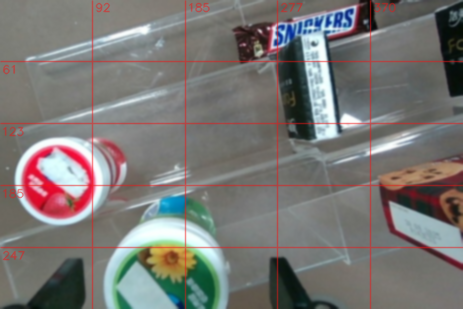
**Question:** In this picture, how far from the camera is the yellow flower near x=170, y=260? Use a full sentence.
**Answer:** Seen from the camera, the yellow flower near x=170, y=260 lies at a depth of 14 cm.

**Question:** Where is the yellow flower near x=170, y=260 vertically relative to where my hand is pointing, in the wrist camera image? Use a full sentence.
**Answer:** Measured in the wrist cam image, the yellow flower near x=170, y=260's vertical distance from the end effector's aim line is 1 cm up.

